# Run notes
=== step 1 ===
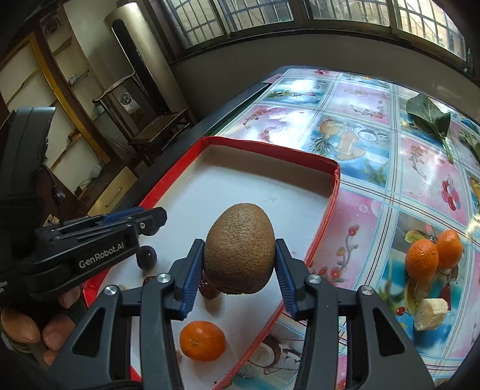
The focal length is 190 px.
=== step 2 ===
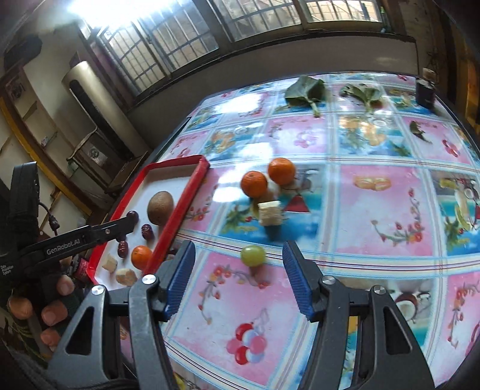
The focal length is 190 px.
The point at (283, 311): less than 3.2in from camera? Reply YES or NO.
NO
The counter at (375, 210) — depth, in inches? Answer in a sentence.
The camera is separated from the counter at (375, 210) by 6.5in.
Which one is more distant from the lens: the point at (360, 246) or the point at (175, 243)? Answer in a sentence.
Looking at the point at (360, 246) and the point at (175, 243), the one further back is the point at (175, 243).
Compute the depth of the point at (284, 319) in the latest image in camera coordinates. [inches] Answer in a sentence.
From where the picture was taken, the point at (284, 319) in the latest image is about 5.6in away.
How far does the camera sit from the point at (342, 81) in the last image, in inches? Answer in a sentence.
The z-distance from the camera to the point at (342, 81) in the last image is 13.8in.
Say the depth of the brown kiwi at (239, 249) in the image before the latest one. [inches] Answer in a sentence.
The range from the camera to the brown kiwi at (239, 249) in the image before the latest one is 3.8in.
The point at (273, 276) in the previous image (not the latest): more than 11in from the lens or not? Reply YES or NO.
NO
